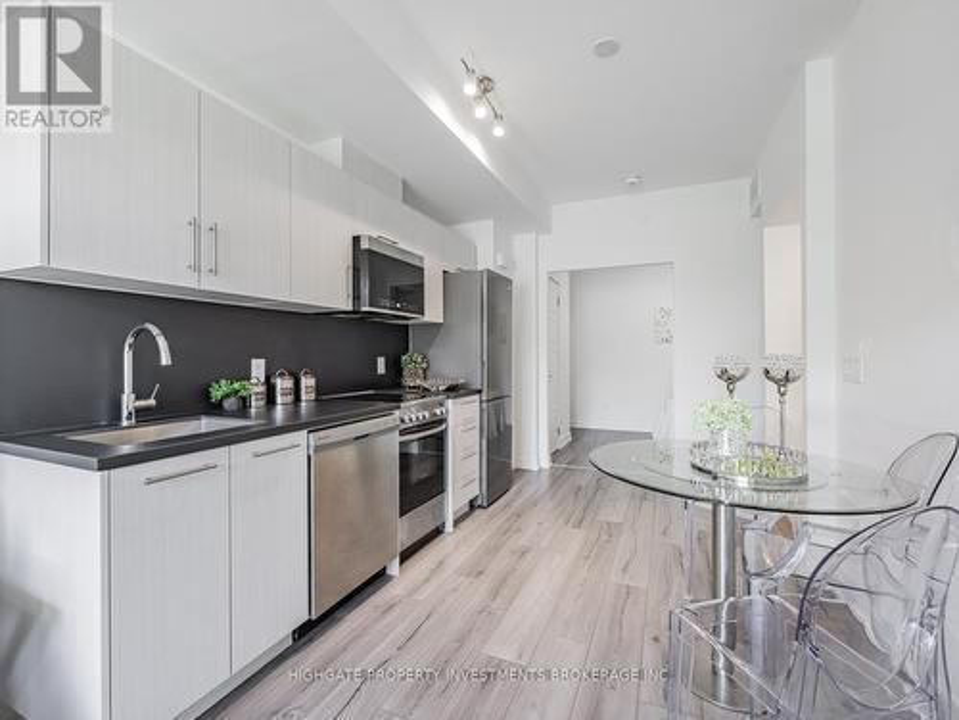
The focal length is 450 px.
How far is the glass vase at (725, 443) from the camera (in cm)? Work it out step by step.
Edge pixels: (708, 440), (747, 440)
Real span ~ 15.2 cm
Span in pixels = 747 - 708 = 39 px
Distance from the camera = focal length * real span / span in pixels = 450 * 15.2 / 39 = 175.4 cm
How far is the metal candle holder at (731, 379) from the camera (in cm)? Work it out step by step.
Edge pixels: (731, 355), (731, 399)
Real span ~ 21.6 cm
Span in pixels = 399 - 355 = 44 px
Distance from the camera = focal length * real span / span in pixels = 450 * 21.6 / 44 = 220.9 cm
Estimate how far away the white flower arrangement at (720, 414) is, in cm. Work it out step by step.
Edge pixels: (695, 416), (751, 416)
Real span ~ 21.4 cm
Span in pixels = 751 - 695 = 56 px
Distance from the camera = focal length * real span / span in pixels = 450 * 21.4 / 56 = 172.0 cm
